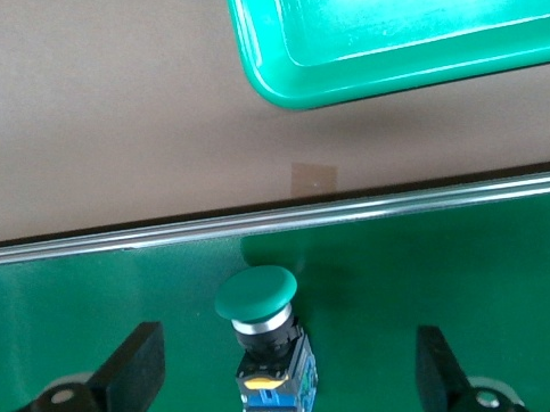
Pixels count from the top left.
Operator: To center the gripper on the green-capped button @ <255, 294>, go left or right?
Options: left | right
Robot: left
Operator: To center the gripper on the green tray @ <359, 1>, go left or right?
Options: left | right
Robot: right
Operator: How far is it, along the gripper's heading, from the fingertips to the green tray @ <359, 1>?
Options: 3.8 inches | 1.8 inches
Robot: 3.8 inches
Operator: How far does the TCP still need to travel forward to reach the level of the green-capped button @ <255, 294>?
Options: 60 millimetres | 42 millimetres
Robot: 42 millimetres
